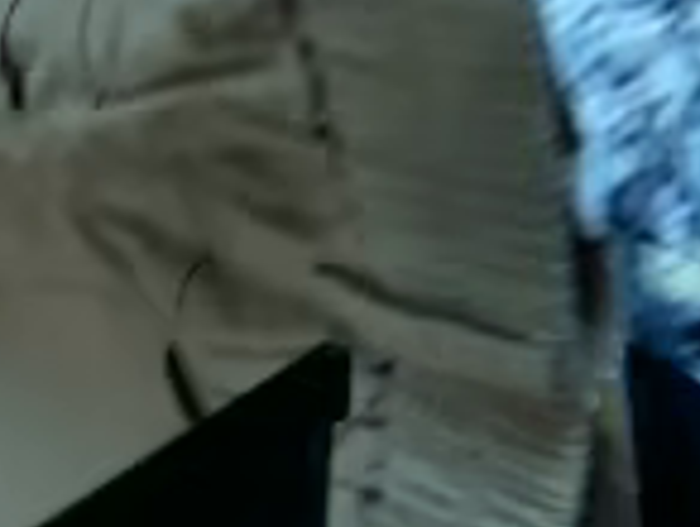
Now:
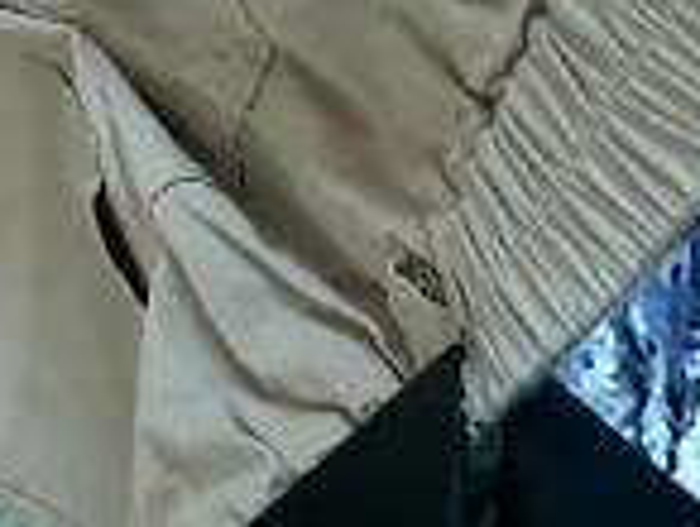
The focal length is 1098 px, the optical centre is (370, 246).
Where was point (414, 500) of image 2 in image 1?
on the gripper
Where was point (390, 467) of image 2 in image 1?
on the gripper
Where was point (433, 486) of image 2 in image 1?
on the gripper
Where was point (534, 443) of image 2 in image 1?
on the gripper
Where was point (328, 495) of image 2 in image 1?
on the gripper
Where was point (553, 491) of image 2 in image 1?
on the gripper
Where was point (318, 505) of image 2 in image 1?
on the gripper
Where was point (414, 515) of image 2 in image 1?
on the gripper
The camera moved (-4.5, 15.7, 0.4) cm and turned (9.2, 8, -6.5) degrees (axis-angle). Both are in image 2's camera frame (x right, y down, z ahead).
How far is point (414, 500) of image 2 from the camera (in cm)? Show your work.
In image 1: it moves with the camera, so can't triangulate
Depth ≈ 11.3 cm
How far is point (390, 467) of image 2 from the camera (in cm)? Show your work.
In image 1: it moves with the camera, so can't triangulate
Depth ≈ 12.1 cm
